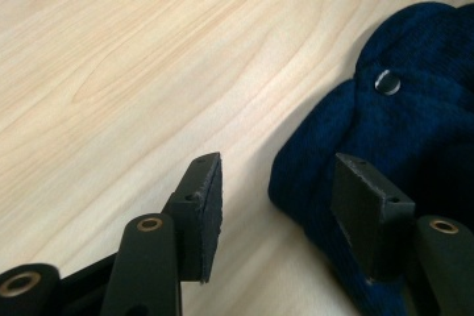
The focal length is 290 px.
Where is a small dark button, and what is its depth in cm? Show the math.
Pixel: (387, 82)
Opposite edges: (379, 76), (396, 92)
Apparent size = √((396 - 379)² + (92 - 76)²) = 23 px
Real size ≈ 1.2 cm
Distance from the camera = focal length × real size / apparent size = 290 × 1.2 / 23 = 15.1 cm
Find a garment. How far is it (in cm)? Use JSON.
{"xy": [441, 134], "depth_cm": 12.5}
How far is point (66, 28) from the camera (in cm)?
16.8
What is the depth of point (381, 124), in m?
0.134
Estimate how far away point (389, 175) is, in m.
0.126
